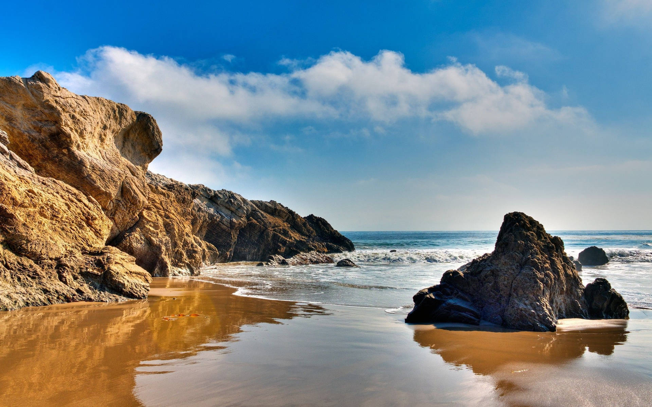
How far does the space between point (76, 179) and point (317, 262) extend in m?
17.7

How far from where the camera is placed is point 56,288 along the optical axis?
6953mm

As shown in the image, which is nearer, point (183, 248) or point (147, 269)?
point (147, 269)

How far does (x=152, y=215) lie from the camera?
14242 millimetres

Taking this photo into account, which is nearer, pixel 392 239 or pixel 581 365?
pixel 581 365

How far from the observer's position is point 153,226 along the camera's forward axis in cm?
1397

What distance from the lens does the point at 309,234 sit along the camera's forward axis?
3322 cm

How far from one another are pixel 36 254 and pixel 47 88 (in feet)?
22.1

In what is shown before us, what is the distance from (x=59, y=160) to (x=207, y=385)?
1066 cm

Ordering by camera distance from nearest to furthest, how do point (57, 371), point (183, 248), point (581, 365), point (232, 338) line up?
point (57, 371), point (581, 365), point (232, 338), point (183, 248)

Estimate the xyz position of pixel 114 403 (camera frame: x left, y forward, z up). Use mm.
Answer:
(1773, 2926, -1674)

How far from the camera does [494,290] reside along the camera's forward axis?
22.2 ft

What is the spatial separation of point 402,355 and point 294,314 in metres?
3.28

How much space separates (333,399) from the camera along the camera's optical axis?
3107mm

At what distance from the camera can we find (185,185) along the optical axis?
75.7 feet

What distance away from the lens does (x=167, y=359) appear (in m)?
4.09

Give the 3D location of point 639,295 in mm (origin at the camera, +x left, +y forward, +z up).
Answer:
(-8868, 9891, -2600)

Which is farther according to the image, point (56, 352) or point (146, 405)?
point (56, 352)

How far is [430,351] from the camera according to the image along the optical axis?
15.3 feet

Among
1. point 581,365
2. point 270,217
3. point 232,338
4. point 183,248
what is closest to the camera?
point 581,365

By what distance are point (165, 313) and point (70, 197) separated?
4.25 meters

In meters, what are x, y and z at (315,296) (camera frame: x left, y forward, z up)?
(0.31, 10.29, -2.75)

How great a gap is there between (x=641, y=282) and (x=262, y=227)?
22.9 metres
